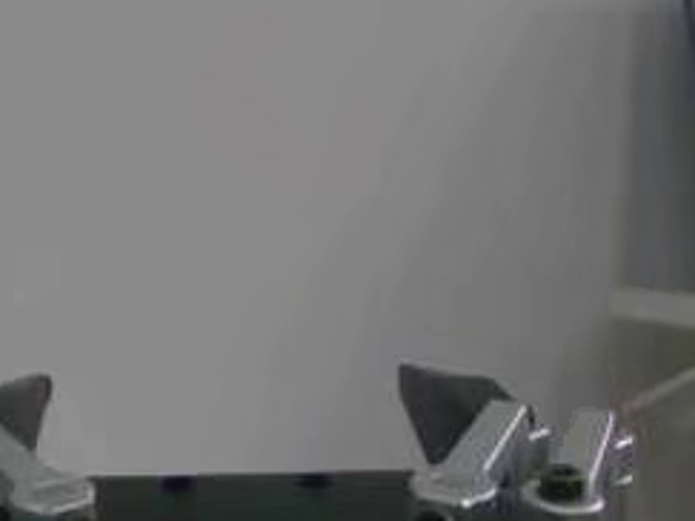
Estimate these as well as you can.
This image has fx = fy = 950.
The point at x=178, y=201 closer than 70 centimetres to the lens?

Yes.

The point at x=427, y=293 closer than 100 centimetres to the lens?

Yes.

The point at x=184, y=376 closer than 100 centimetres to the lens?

Yes.

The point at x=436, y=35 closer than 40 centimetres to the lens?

No.

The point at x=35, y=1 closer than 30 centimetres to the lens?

No.

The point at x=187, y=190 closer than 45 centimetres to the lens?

No.

